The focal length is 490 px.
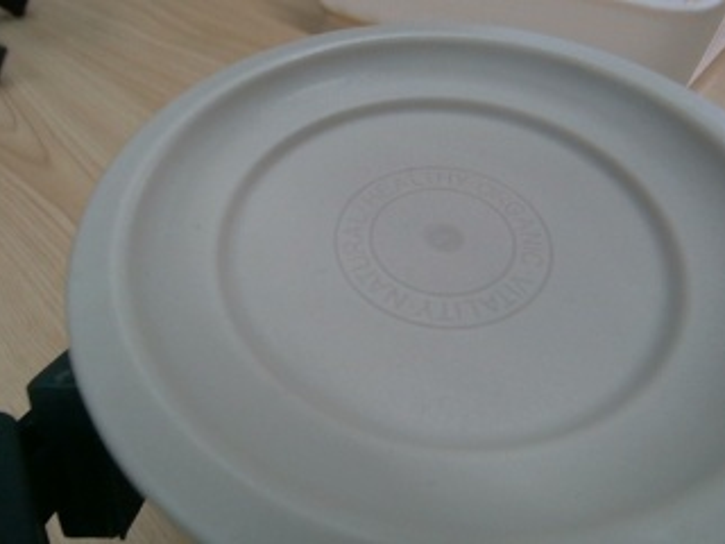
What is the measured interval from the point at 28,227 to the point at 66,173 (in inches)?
1.36

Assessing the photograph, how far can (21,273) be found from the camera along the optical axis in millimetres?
182

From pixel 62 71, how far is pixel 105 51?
29 millimetres

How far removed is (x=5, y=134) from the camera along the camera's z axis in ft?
0.797

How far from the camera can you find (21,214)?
20.3cm

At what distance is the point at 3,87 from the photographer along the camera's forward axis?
27.5 centimetres

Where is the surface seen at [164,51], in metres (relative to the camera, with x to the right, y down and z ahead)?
(-0.117, -0.131, 0.292)

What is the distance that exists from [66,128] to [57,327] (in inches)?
5.04

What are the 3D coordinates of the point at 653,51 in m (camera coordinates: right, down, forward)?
(0.111, -0.084, 0.185)

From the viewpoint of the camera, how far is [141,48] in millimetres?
298

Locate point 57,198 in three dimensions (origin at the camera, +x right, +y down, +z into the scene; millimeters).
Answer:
(-129, -31, 208)

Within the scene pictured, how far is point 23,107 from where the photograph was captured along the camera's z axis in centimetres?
25.9

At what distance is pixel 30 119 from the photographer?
252mm

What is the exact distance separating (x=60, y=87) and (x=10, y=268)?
0.140m

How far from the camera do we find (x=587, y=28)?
0.193 metres

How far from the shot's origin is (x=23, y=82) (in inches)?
10.94
